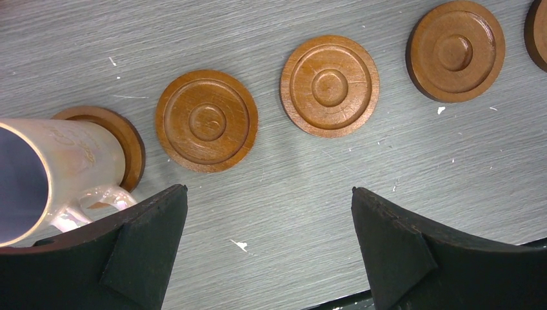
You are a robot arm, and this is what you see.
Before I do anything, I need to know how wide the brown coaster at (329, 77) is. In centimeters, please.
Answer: 11
